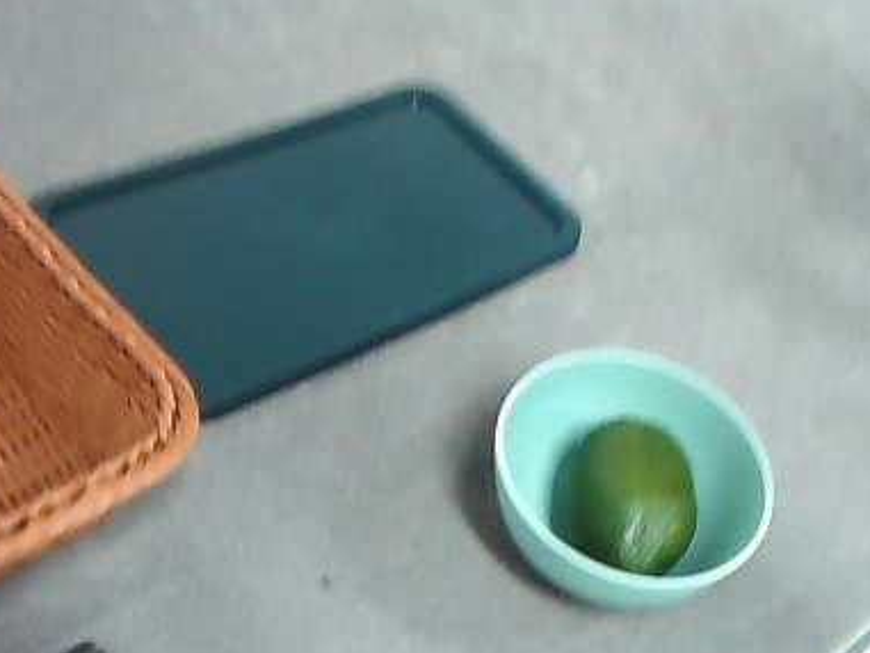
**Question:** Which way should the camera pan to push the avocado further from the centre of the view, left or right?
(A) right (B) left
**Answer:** B

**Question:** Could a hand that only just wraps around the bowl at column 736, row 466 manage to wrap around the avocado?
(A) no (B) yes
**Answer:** B

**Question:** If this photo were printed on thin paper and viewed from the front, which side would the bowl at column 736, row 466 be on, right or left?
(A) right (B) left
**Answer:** A

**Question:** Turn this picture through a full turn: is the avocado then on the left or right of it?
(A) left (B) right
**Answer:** B

